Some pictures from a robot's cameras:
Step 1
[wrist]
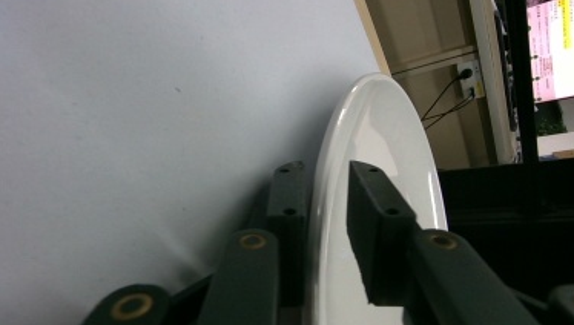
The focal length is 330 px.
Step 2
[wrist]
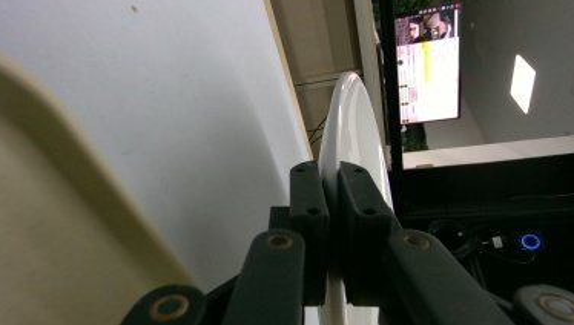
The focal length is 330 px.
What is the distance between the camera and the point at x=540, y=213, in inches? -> Approximately 44.4 inches.
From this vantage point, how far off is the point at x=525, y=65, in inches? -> Approximately 126.1 inches.
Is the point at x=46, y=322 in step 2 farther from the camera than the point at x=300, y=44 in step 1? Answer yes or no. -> No.
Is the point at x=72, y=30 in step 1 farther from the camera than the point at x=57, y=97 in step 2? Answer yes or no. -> No.
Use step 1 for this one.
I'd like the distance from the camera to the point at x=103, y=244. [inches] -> Approximately 2.5 inches.
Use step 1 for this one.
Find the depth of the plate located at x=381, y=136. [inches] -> Approximately 7.7 inches.
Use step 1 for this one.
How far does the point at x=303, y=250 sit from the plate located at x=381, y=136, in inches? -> Approximately 5.4 inches.
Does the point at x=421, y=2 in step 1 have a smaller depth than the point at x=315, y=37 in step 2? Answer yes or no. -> Yes.
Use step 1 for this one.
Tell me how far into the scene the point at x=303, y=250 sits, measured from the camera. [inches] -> Approximately 2.9 inches.
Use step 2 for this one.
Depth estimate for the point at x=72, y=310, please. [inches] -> Approximately 3.5 inches.
